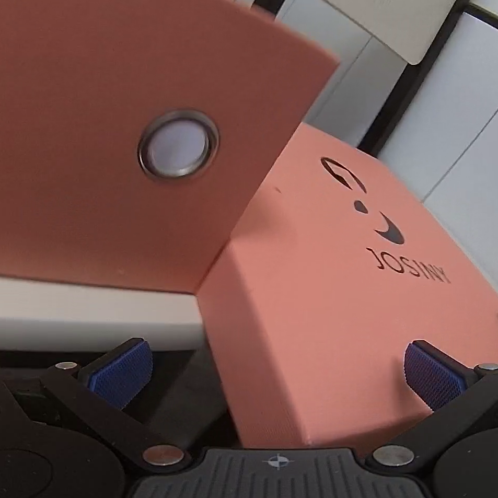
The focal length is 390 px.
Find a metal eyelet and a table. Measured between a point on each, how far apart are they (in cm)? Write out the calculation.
Metal eyelet: pixel (178, 150), depth ≈ 11.4 cm
Table: pixel (20, 306), depth ≈ 11.7 cm
Gap in the image plane ≈ 8.0 cm
Depth gap = 11.7 - 11.4 = 0.3 cm
Distance = √(gap in the image plane² + depth gap²) = √(8.0² + 0.3²) = 8.0 cm
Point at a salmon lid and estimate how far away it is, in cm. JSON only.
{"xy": [334, 294], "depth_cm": 17.1}
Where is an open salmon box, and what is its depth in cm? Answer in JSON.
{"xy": [46, 118], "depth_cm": 8.6}
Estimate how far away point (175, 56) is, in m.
0.09
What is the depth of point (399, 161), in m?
0.66
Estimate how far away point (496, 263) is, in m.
0.52
